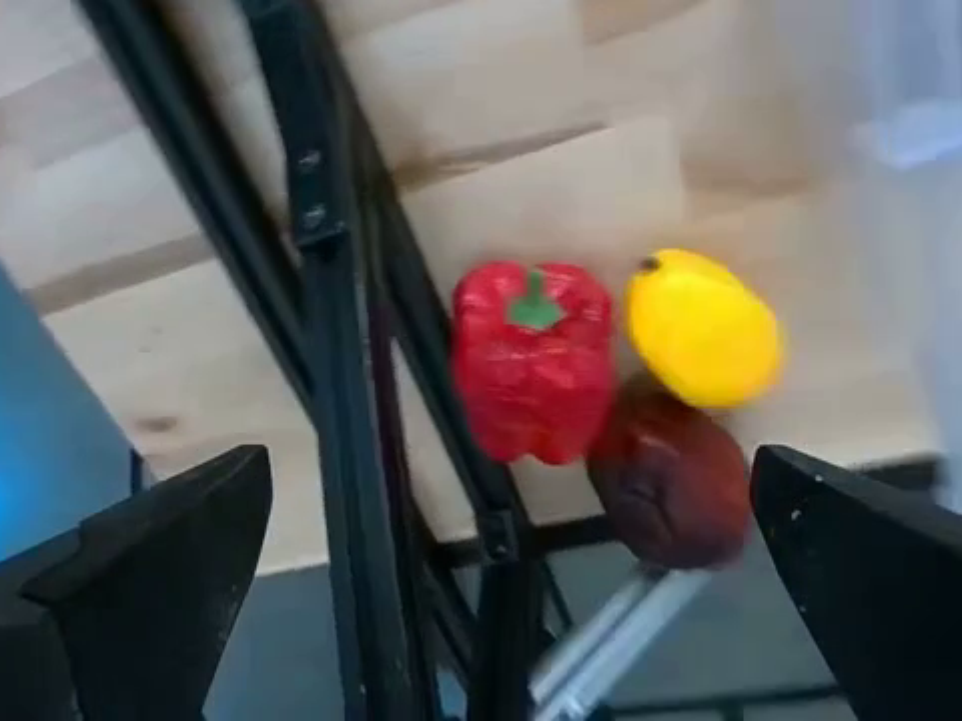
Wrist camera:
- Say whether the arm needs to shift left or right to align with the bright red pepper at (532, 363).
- Should be right.
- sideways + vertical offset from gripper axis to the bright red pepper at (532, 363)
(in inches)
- Shift 0.7 inches right and 1.1 inches down.
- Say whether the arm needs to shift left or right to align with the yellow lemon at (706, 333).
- Should be right.
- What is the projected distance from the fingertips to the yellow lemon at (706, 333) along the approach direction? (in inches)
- 5.1 inches forward.
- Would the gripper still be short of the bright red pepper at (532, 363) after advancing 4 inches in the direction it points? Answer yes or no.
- Yes
